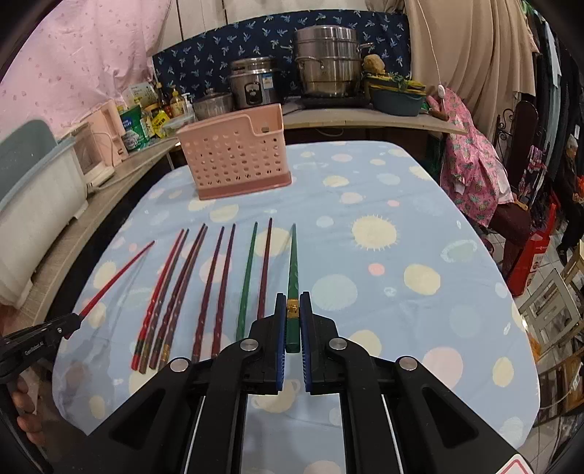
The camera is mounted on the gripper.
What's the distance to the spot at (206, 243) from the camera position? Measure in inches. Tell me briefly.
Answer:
Close to 12.6 inches.
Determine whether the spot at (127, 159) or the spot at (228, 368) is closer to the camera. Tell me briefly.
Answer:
The closer one is the spot at (228, 368).
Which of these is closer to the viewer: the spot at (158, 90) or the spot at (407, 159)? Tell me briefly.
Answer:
the spot at (407, 159)
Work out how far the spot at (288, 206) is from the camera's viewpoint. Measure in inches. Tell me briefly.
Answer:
I'd say 14.1 inches.
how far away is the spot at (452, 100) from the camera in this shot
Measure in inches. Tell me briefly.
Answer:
28.4 inches.
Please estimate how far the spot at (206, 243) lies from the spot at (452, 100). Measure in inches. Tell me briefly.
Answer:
About 47.6 inches apart.
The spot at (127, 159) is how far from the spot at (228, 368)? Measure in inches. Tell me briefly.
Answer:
Roughly 34.4 inches in a straight line.
